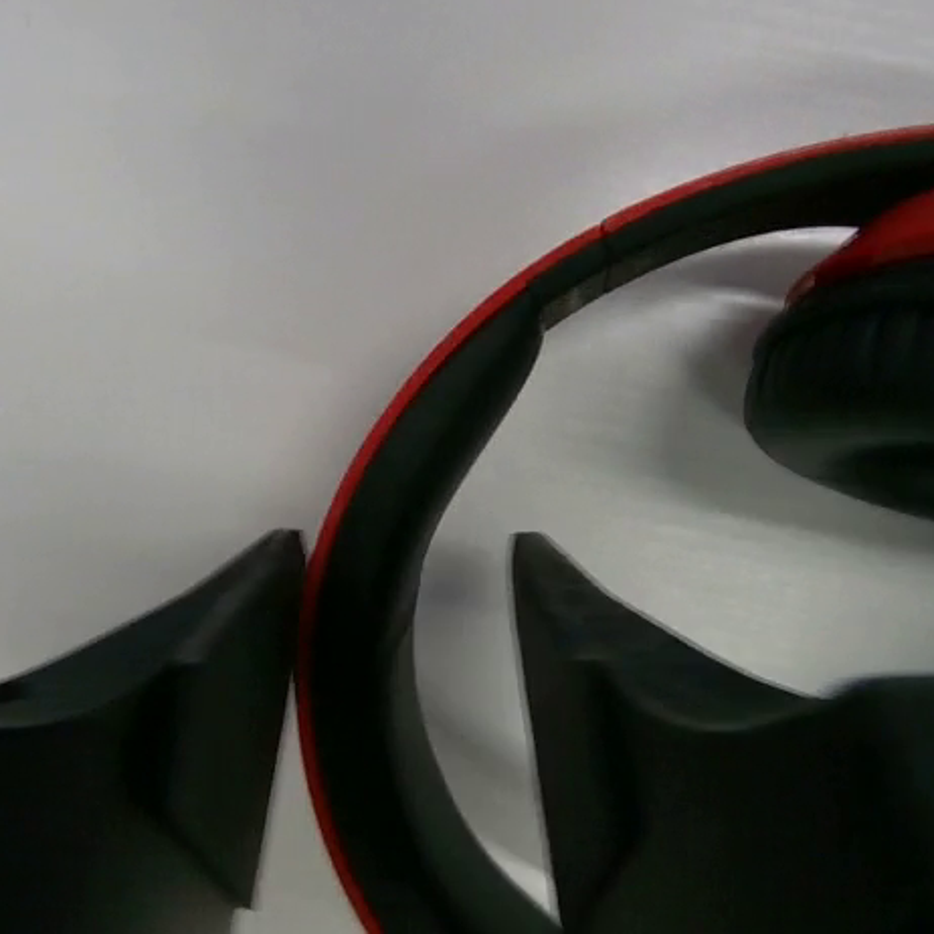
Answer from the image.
> Along the approach axis only, how far from the fingertips to the black-lined headband at (425,449)?
1.0 cm
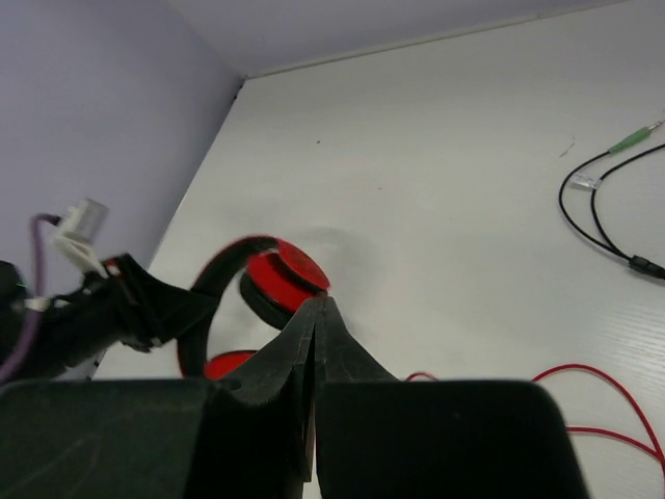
> Along the approach axis only, how far from the fingertips to the headphones at (274,286)?
1) 4.4 cm 2) 13.0 cm 3) 22.4 cm 4) 7.5 cm
2
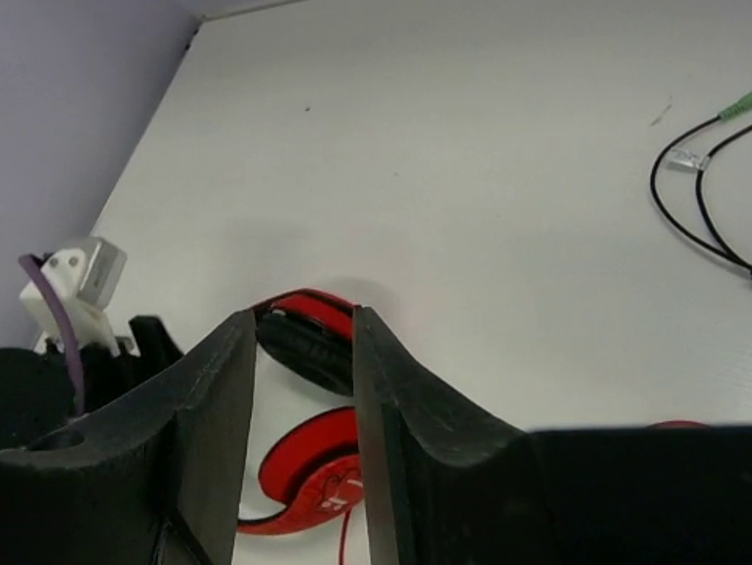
> Along the approach axis only, how far from the fingertips to the headphones at (325,464)?
1) 3.2 cm 2) 6.7 cm
2
